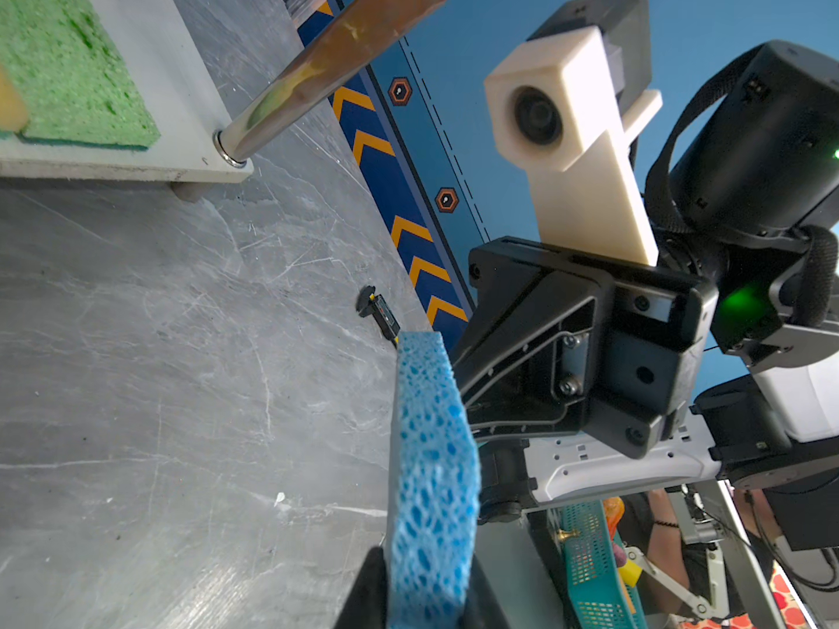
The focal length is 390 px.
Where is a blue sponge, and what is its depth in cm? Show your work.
Pixel: (433, 543)
Edge pixels: (390, 514), (476, 519)
Size in pixels = sqrt((476 - 390)^2 + (519 - 514)^2) = 86 px
Real size: about 1.5 cm
Depth = focal length * real size / size in pixels = 390 * 1.5 / 86 = 6.8 cm
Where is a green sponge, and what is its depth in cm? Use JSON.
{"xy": [52, 45], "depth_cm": 20.8}
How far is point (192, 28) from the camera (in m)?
0.43
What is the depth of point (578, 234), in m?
0.17
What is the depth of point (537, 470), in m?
0.46
